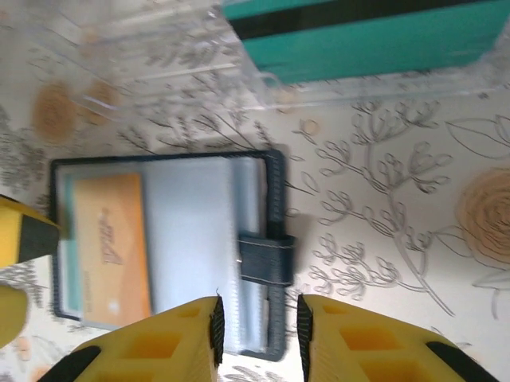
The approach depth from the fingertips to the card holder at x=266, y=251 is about five centimetres.
